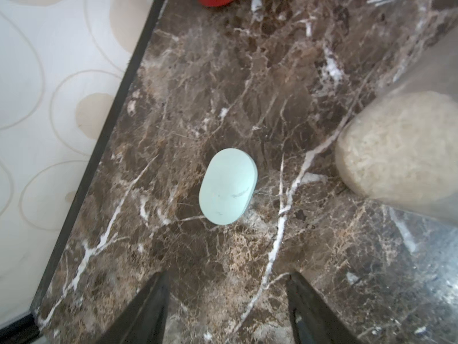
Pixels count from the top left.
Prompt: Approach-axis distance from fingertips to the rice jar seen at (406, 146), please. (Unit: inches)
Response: 1.5 inches

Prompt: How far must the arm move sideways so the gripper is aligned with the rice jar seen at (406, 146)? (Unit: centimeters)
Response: Right 10.0 centimeters

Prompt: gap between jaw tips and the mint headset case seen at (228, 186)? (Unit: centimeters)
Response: 6.9 centimeters

